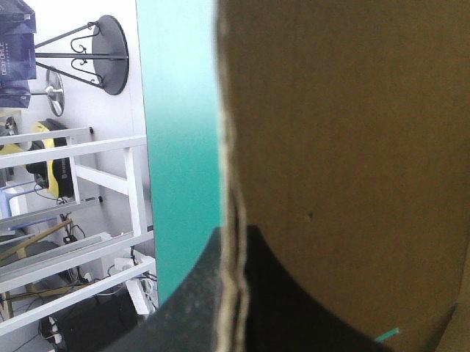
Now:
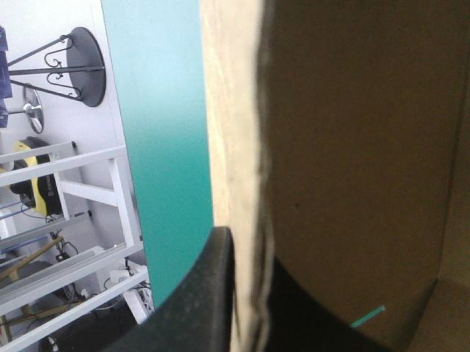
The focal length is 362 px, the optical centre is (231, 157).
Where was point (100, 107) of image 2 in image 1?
[120, 96]
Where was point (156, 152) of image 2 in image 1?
[176, 147]
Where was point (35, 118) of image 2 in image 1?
[56, 101]
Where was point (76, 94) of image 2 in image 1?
[97, 81]
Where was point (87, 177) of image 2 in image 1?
[102, 163]
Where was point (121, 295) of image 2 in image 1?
[124, 283]
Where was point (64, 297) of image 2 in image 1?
[67, 279]
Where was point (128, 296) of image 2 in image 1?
[130, 285]
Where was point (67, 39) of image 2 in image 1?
[94, 27]
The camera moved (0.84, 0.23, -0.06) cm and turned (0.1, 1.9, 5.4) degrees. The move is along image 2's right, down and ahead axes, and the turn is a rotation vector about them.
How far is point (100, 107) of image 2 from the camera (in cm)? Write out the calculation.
Match in image 1: (120, 96)
Lens distortion: small
Without the rotation = (120, 96) rotated by (-0.1, -1.9, -5.4) degrees = (101, 107)
Disparity in x = 101 - 100 = 1 px, too small to triangulate
Depth by eye ≈ 211.9 cm
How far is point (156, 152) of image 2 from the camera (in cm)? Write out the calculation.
Match in image 1: (176, 147)
Lens distortion: small
Without the rotation = (176, 147) rotated by (-0.1, -1.9, -5.4) degrees = (163, 153)
Disparity in x = 163 - 156 = 7 px, too small to triangulate
Depth by eye ≈ 48.0 cm
